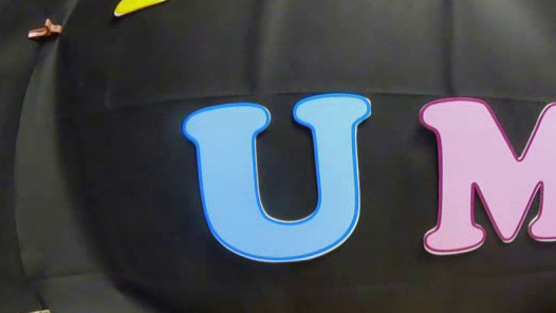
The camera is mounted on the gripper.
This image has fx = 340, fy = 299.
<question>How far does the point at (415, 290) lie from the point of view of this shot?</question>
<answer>Roughly 48.0cm</answer>
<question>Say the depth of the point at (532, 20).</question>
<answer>Roughly 43.2cm</answer>
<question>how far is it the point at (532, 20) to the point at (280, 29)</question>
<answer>Roughly 43.8cm</answer>
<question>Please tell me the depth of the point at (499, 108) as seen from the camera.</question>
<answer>Roughly 44.6cm</answer>
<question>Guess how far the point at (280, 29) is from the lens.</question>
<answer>Roughly 53.6cm</answer>
